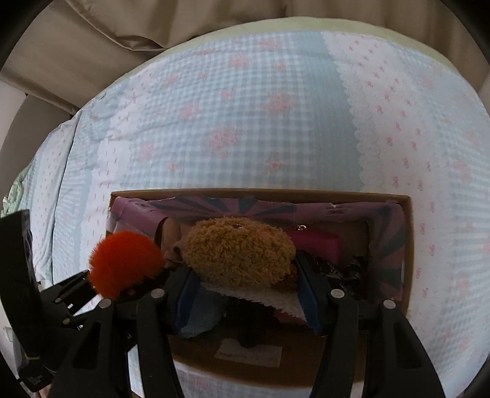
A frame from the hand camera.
What would you say the width of the small brown plush located at 233,252 is, in inches?
=> 1.6 inches.
I need to know which is nearer the camera, the box or the small brown plush located at 233,252.
=> The small brown plush.
